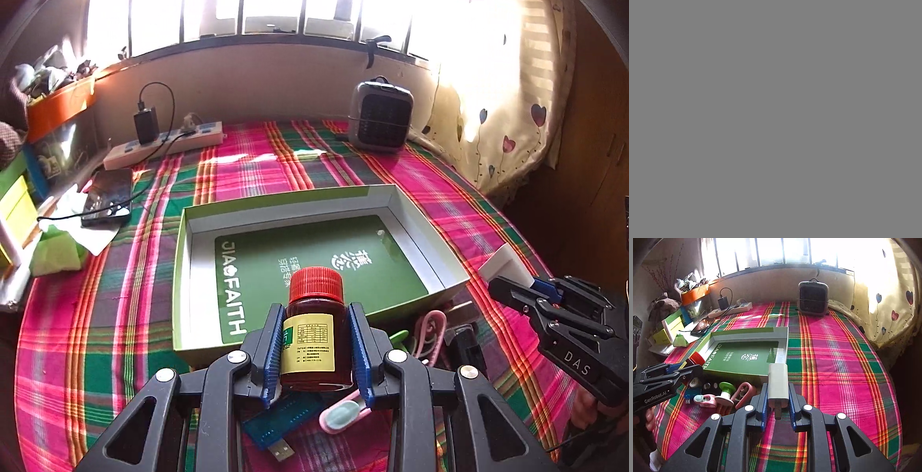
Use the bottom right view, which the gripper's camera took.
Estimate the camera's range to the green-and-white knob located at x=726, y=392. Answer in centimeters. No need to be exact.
16 cm

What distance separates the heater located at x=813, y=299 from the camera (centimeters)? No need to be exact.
34 cm

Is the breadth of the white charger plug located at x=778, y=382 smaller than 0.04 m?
Yep

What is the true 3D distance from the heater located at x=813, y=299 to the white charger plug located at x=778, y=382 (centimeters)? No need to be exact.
36 cm

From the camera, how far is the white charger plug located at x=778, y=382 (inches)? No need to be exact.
4 in

